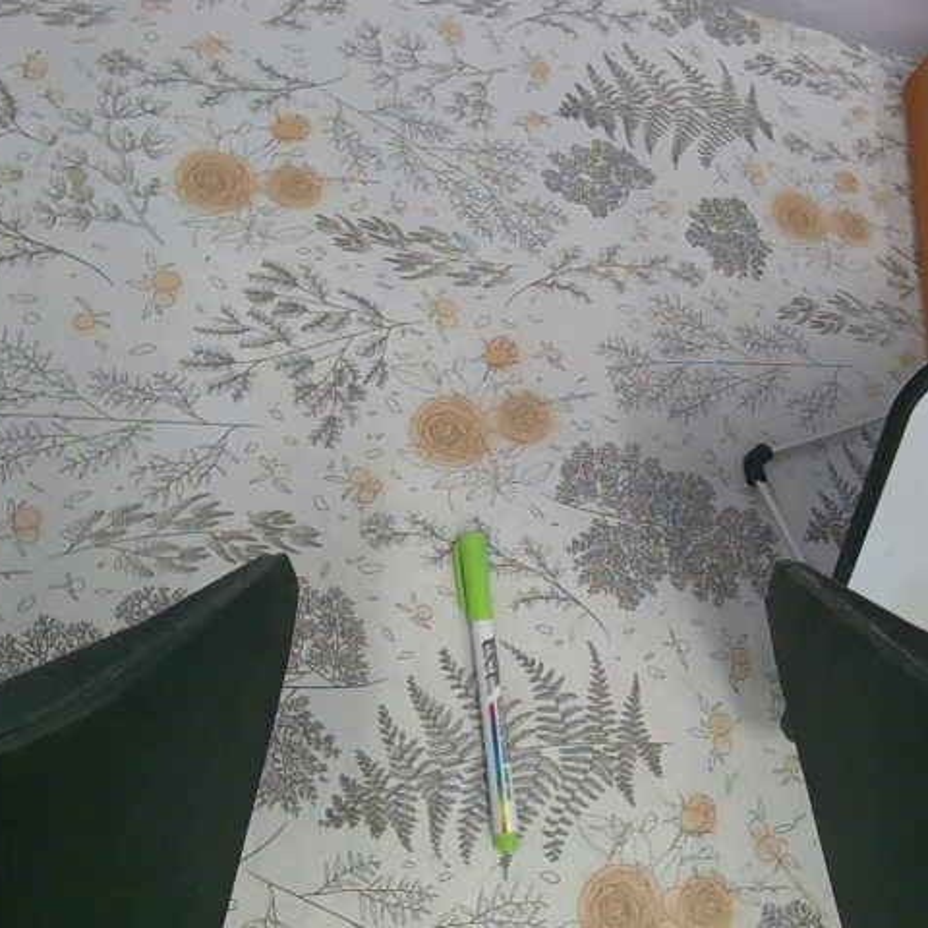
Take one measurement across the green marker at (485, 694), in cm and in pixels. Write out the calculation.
Physical size: about 14.1 cm
Edge pixels: (467, 533), (503, 852)
Size in pixels = sqrt((503 - 467)^2 + (852 - 533)^2) = 321 px
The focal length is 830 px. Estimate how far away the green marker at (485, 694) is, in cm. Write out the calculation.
Distance = focal length * physical size / size in pixels = 830 * 14.1 / 321 = 36.5 cm
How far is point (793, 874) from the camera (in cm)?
39.4
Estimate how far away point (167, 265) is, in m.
0.410
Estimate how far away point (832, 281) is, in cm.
53.4
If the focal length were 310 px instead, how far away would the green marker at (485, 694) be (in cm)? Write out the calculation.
Distance = focal length * physical size / size in pixels = 310 * 14.1 / 321 = 13.6 cm
